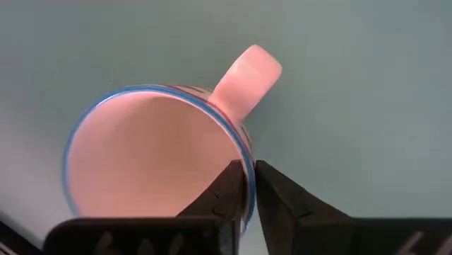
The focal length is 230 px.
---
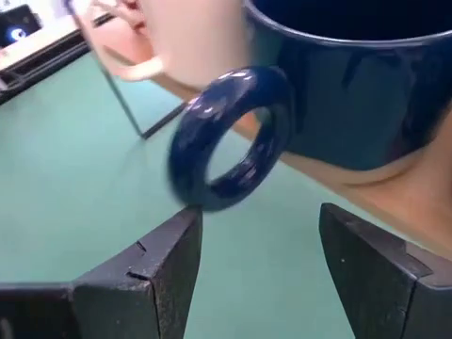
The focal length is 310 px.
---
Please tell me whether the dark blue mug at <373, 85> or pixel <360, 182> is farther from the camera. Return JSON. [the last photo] {"answer": "pixel <360, 182>"}
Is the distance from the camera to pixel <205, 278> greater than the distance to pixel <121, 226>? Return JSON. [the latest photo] {"answer": false}
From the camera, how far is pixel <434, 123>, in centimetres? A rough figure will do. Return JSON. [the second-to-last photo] {"answer_cm": 18}
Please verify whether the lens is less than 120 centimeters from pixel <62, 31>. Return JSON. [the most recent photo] {"answer": true}
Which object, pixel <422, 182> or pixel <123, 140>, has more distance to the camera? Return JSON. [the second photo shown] {"answer": "pixel <123, 140>"}
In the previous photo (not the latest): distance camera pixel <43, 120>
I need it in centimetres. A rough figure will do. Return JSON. {"answer_cm": 24}
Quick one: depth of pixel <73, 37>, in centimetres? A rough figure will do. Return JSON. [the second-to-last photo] {"answer_cm": 21}
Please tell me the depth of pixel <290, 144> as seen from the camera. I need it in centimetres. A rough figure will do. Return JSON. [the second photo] {"answer_cm": 14}
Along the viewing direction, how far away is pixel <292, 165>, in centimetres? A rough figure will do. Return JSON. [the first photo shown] {"answer_cm": 21}
